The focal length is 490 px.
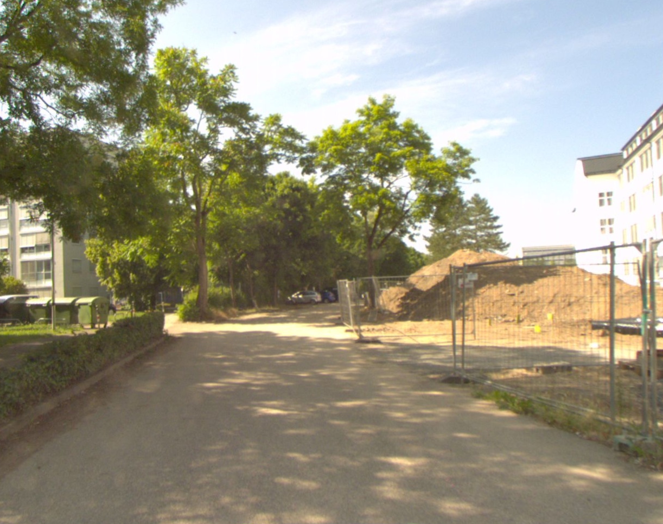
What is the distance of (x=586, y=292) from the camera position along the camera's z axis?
21556 mm

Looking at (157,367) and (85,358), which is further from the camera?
(157,367)

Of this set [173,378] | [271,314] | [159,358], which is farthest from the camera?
[271,314]

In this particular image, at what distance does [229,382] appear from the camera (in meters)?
9.21

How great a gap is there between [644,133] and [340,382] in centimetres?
6883

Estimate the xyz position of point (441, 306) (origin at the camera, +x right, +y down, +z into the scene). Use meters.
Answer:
(4.92, 2.12, 24.70)

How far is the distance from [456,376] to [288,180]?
31251 mm

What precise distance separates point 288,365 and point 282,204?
86.2ft

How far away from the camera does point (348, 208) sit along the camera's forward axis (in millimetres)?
27140

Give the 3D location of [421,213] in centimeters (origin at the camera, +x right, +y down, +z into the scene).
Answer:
(390, -221, 2411)

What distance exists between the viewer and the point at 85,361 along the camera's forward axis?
7.82 meters

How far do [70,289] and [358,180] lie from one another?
38286mm

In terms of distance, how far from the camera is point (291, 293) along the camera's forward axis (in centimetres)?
5667

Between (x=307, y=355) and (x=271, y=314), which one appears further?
(x=271, y=314)

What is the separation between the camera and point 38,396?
5.87m

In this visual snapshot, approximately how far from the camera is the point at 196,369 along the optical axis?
10.7m

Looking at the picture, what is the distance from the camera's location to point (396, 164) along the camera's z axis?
24936 mm

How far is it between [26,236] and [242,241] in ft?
125

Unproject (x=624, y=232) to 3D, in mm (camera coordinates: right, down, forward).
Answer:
(39743, -3902, 77807)

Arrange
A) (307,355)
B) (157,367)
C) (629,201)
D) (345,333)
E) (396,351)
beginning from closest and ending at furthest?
(157,367)
(307,355)
(396,351)
(345,333)
(629,201)

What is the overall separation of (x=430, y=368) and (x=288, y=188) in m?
27.6

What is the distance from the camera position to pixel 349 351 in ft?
46.6

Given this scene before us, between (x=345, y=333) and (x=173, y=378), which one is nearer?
(x=173, y=378)
